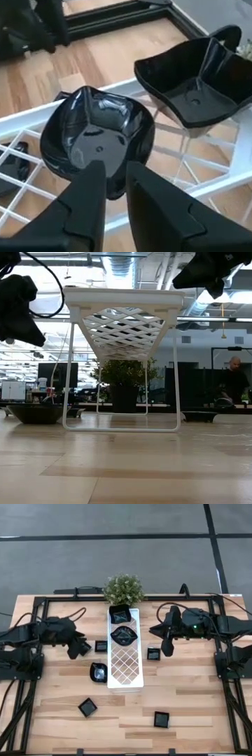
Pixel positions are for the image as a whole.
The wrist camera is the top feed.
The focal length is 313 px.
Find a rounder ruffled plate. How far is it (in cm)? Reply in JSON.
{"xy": [95, 133], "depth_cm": 23.9}
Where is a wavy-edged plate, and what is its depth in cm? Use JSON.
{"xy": [204, 80], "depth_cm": 28.2}
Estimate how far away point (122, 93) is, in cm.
31.0
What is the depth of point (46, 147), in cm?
23.7
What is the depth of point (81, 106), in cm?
25.3
